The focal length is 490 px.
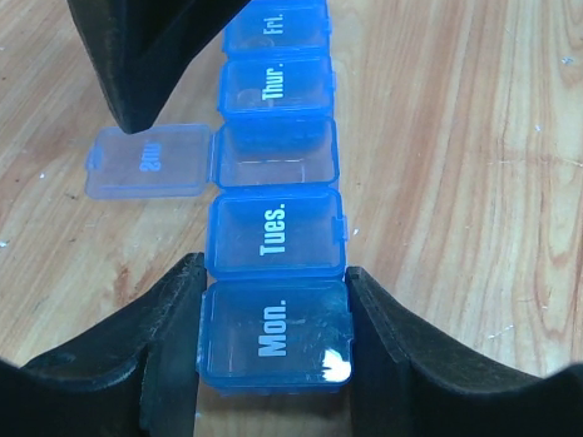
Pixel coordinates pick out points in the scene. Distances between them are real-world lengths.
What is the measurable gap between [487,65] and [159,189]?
0.448ft

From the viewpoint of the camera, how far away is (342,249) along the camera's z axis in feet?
0.443

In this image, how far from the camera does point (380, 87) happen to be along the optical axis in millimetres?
193

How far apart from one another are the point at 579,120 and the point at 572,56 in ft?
0.108

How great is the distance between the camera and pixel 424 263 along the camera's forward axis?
15.6cm

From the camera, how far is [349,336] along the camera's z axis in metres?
0.123

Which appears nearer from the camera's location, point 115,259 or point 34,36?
point 115,259

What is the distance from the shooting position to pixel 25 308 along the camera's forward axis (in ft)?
0.521

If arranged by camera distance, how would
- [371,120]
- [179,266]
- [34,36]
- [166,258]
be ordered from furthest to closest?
[34,36] > [371,120] > [166,258] > [179,266]

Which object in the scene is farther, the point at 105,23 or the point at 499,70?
the point at 499,70

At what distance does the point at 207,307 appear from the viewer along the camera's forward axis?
104 mm

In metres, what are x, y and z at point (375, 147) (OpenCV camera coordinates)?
(0.031, -0.026, 0.179)

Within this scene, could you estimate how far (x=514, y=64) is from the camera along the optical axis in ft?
0.636

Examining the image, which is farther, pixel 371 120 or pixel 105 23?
pixel 371 120

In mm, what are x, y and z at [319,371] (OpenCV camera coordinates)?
(7, 37, 120)

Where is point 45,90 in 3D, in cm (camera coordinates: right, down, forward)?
(-10.5, -5.5, 20.6)

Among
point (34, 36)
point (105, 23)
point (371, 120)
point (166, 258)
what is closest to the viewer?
point (105, 23)

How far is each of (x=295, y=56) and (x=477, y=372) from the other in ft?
0.432

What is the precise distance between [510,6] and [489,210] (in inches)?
4.11

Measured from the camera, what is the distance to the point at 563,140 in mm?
175

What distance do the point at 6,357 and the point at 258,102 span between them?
0.114 metres

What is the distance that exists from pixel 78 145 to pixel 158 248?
2.35 inches

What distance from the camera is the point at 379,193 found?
0.170 m
